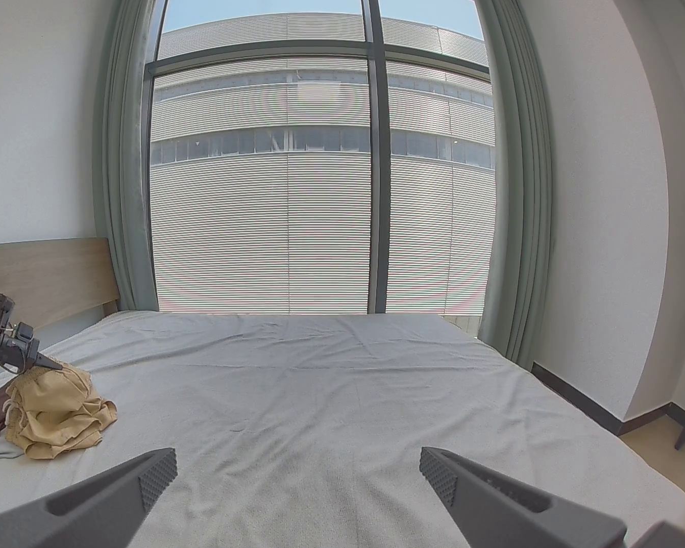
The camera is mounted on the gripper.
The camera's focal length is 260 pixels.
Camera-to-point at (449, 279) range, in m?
1.60
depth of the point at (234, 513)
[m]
0.27
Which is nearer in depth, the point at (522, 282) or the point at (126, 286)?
point at (126, 286)
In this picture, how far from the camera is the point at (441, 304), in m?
1.61
